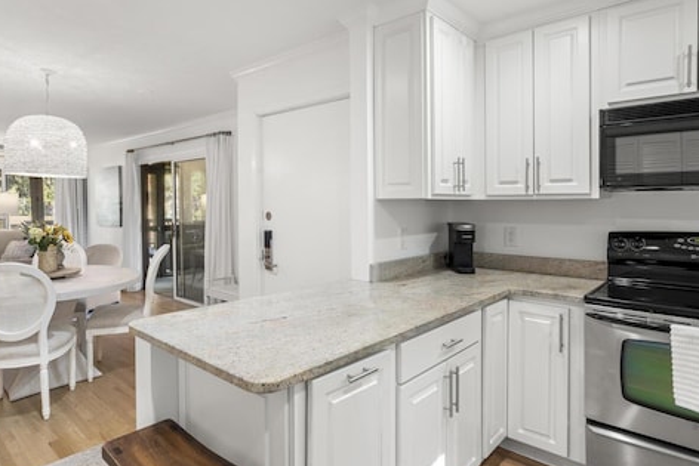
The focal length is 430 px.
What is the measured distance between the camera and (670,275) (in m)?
2.36

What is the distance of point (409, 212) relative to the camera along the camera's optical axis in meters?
2.77

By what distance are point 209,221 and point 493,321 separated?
3634 millimetres

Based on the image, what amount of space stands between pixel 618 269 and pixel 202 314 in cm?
217

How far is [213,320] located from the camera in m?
1.67

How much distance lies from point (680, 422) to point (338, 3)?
2.41m

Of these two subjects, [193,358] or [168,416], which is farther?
[168,416]

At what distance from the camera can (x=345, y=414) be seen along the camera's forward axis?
1347mm

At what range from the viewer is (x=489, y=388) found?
7.31ft

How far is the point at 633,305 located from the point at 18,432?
332 cm

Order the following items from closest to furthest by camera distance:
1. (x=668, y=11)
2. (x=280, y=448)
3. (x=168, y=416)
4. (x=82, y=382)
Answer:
1. (x=280, y=448)
2. (x=168, y=416)
3. (x=668, y=11)
4. (x=82, y=382)

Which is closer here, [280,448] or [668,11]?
[280,448]

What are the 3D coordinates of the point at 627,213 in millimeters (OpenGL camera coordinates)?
(1530, 117, -2563)

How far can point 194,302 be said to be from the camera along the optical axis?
560 cm

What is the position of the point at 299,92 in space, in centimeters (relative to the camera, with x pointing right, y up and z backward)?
(-34, 94, -283)

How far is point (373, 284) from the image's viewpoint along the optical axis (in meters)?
2.41

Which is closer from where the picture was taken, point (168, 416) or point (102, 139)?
point (168, 416)

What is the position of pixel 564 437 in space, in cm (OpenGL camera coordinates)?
(101, -97, -224)

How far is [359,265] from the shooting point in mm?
2502

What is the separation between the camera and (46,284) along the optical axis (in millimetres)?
2538

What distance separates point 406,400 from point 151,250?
5799 mm

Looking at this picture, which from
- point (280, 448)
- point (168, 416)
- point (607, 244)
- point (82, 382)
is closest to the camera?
point (280, 448)

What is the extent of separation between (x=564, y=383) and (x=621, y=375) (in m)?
0.26
